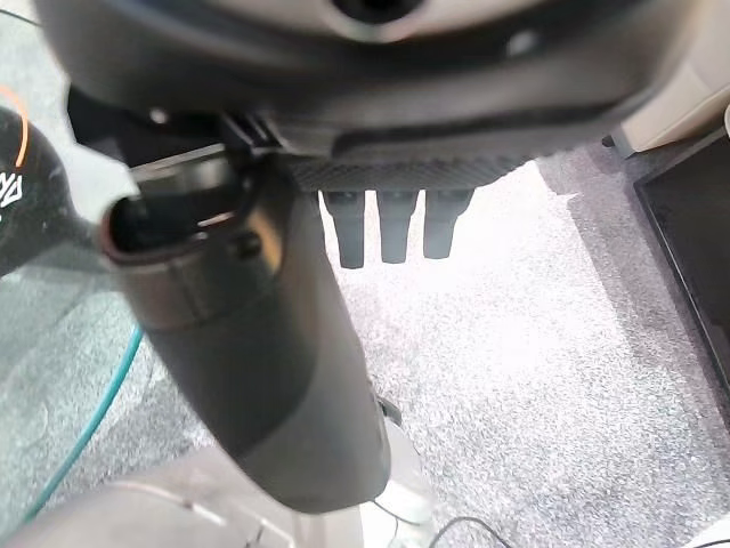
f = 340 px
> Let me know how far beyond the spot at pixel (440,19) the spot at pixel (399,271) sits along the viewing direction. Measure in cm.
58.7 centimetres
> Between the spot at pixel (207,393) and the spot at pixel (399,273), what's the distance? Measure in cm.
57.2 centimetres
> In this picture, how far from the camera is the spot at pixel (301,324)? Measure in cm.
6.4 centimetres
